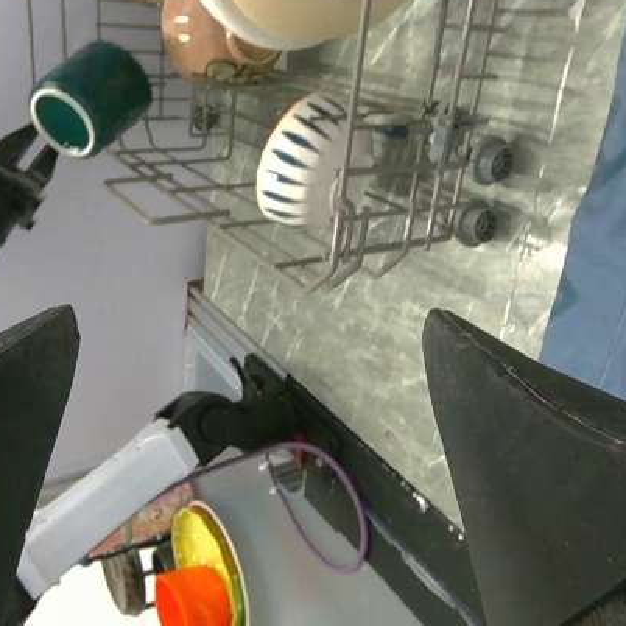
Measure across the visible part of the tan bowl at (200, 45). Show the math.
True size ≈ 10.1 cm
Edge pixels: (163, 9), (249, 80)
Size in the image = √((249 - 163)² + (80 - 9)²) = 112 px
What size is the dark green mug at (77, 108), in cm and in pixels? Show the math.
True size ≈ 11.5 cm
Edge pixels: (43, 136), (137, 62)
Size in the image = √((137 - 43)² + (136 - 62)²) = 120 px
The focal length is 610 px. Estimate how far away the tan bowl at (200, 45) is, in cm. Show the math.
Distance = focal length × true size / size in the image = 610 × 10.1 / 112 = 55.0 cm
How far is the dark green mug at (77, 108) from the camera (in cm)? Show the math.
Distance = focal length × true size / size in the image = 610 × 11.5 / 120 = 58.5 cm
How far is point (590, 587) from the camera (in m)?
0.073
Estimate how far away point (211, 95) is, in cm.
81.5
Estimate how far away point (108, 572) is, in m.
2.110
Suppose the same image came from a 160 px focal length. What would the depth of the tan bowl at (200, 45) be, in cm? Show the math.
Distance = focal length × true size / size in the image = 160 × 10.1 / 112 = 14.4 cm
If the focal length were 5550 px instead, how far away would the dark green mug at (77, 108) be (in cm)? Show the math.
Distance = focal length × true size / size in the image = 5550 × 11.5 / 120 = 531.9 cm
